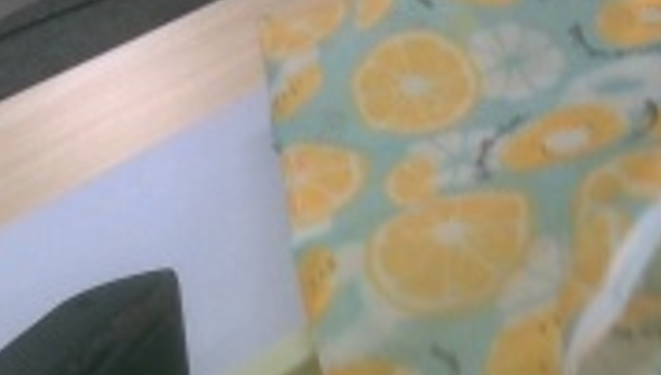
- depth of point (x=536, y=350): 231 millimetres.
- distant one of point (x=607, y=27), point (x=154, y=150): Point (x=154, y=150).
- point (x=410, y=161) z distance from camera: 299 millimetres.
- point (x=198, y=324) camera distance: 350 millimetres.
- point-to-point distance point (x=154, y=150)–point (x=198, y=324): 107 millimetres.
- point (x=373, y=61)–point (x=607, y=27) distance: 99 millimetres.
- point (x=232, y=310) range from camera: 353 millimetres.
